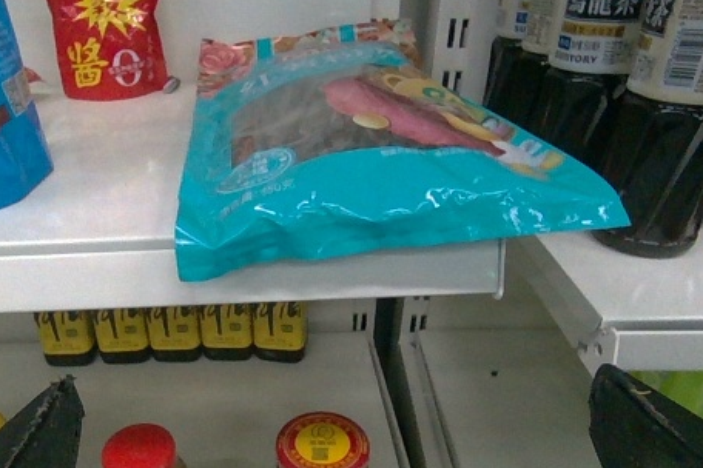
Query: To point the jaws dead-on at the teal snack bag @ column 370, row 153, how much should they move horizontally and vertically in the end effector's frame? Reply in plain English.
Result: To center the teal snack bag @ column 370, row 153 on the tool axis, the gripper moves 4.0 cm to the right and 3.7 cm down.
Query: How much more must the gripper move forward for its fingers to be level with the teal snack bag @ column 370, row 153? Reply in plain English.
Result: Still 21.6 cm.
